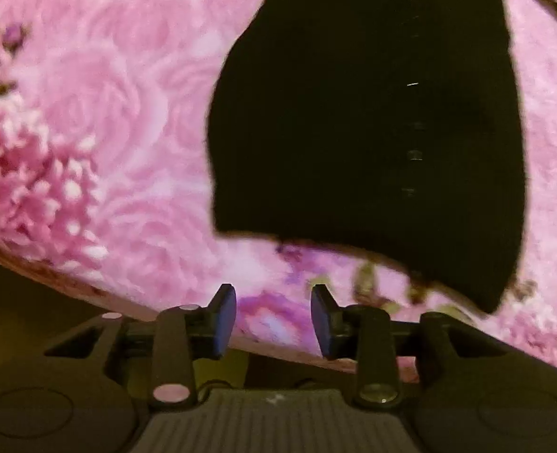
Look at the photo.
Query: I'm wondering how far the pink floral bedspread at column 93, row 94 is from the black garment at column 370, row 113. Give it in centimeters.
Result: roughly 26.8 centimeters
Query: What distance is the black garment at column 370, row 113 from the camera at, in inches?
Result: roughly 13.2 inches
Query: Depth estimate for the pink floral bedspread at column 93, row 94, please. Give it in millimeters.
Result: roughly 271 millimeters
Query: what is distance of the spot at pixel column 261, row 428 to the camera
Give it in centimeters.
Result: roughly 5.5 centimeters
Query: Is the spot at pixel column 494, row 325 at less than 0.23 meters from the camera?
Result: no
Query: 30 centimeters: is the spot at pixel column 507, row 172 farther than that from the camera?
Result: yes
